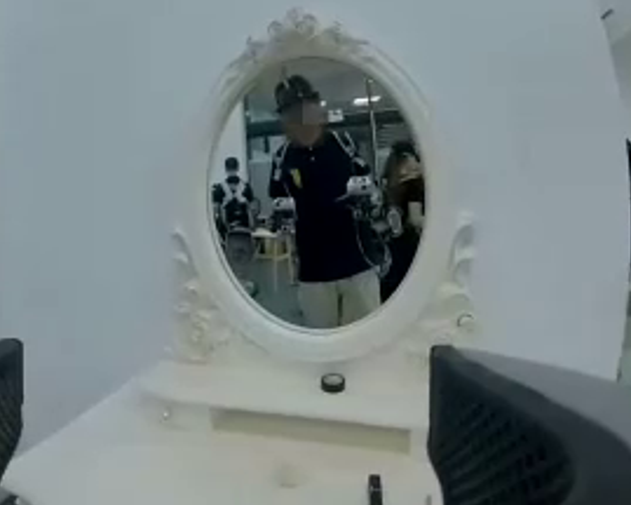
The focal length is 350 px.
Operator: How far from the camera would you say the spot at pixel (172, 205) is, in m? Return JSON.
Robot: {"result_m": 0.792}
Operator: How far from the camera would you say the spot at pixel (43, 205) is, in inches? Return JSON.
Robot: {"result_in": 33.7}
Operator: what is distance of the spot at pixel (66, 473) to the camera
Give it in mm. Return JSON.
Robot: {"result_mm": 515}
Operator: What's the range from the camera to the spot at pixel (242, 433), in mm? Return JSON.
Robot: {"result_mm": 715}
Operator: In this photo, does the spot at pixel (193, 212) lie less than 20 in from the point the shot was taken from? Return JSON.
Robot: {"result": false}
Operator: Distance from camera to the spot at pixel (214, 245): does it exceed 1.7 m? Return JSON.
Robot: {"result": false}
